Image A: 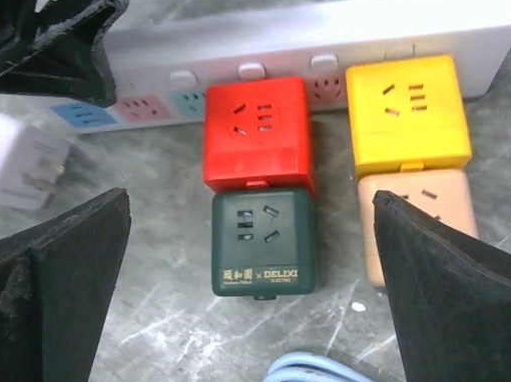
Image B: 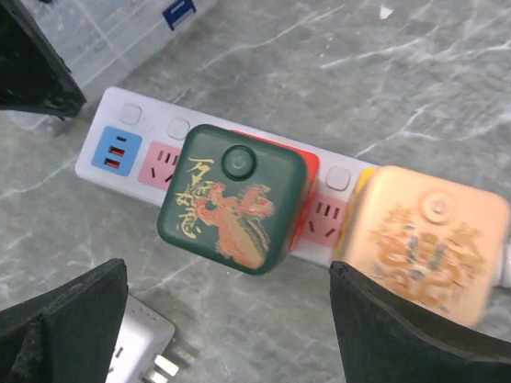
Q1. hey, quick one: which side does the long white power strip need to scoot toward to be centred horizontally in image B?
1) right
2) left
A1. 1

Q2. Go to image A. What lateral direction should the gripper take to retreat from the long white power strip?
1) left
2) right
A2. 2

